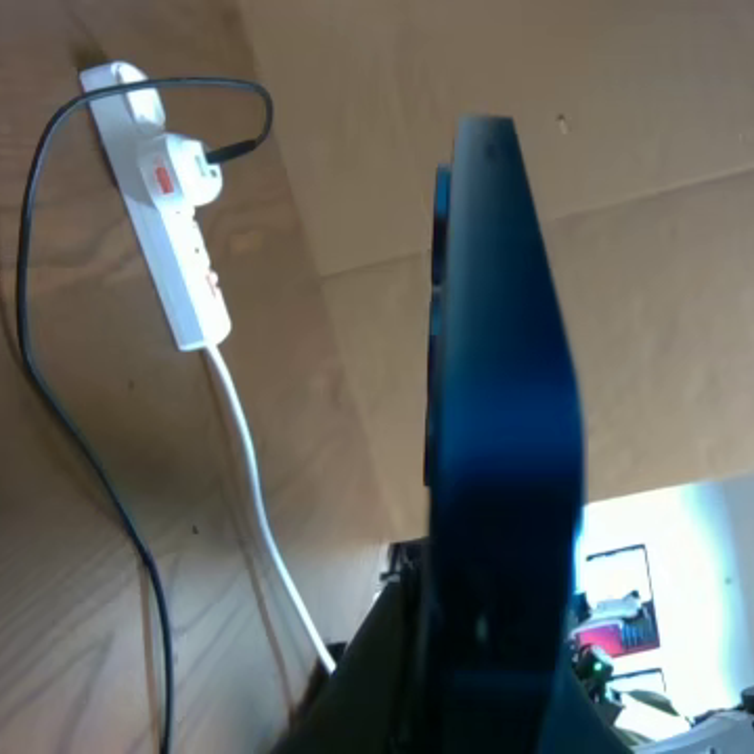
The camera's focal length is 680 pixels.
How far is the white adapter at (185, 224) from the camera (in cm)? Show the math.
True size ~ 18.5 cm
Opposite edges: (136, 92), (226, 333)
Size in pixels = sqrt((226 - 136)**2 + (333 - 92)**2) = 257 px
Depth = focal length * true size / size in pixels = 680 * 18.5 / 257 = 48.9 cm
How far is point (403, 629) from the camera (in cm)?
7.8
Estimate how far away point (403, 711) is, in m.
0.068
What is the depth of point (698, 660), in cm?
354.5
